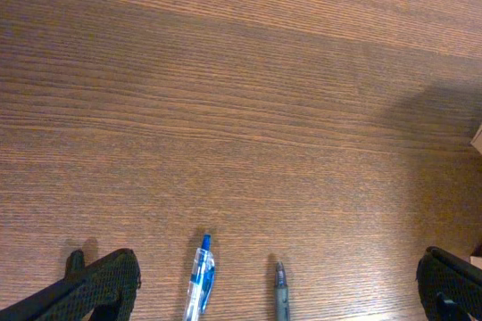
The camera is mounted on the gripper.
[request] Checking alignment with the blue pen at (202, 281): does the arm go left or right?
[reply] Left.
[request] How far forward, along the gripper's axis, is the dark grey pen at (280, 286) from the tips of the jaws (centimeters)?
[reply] It's 8.3cm.
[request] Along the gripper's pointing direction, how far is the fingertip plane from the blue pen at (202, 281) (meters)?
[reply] That'd be 0.075m.
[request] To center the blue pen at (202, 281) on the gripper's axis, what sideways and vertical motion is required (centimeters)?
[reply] It's 5.7cm left and 9.4cm down in the gripper's frame.
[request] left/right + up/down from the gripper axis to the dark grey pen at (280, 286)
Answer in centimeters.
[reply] Move 0.1cm left and 10.9cm down.
